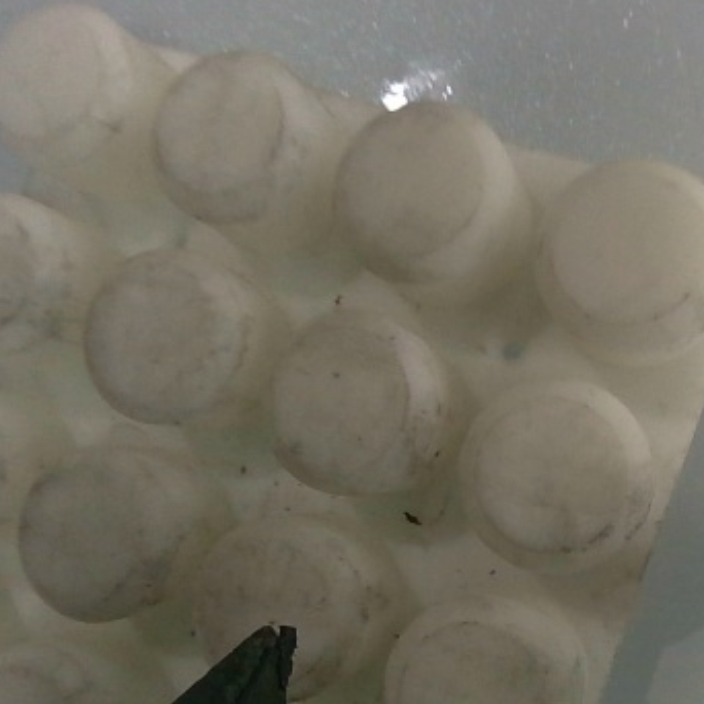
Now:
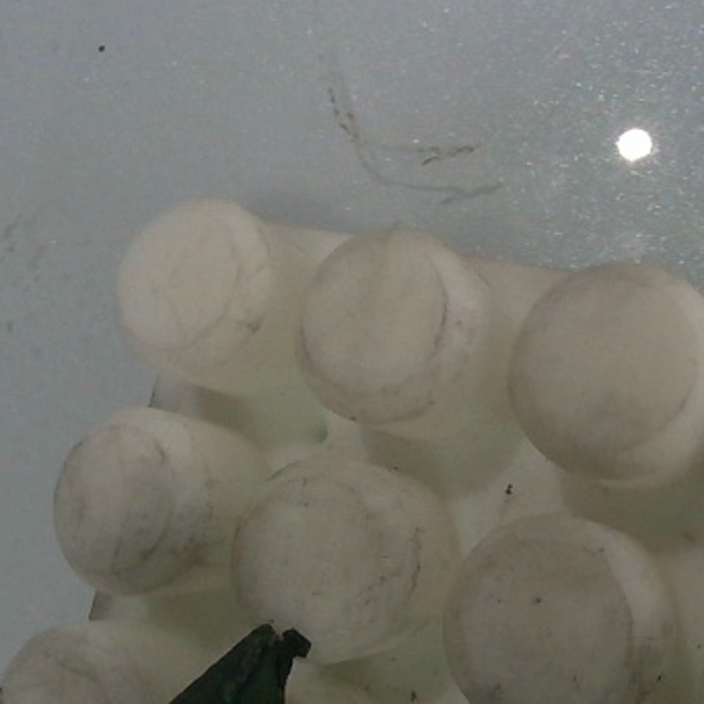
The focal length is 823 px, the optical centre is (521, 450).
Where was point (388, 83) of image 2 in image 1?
out of view
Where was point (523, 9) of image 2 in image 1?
out of view
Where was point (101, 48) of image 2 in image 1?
out of view
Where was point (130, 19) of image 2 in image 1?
out of view
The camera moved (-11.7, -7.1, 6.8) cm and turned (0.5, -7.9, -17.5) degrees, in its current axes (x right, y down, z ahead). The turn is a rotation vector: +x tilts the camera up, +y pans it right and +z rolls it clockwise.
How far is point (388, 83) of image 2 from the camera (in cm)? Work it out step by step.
Same point in image 1: out of view, so can't triangulate
Estimated depth ≈ 14.3 cm
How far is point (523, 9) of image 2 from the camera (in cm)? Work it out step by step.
Same point in image 1: out of view, so can't triangulate
Estimated depth ≈ 13.7 cm
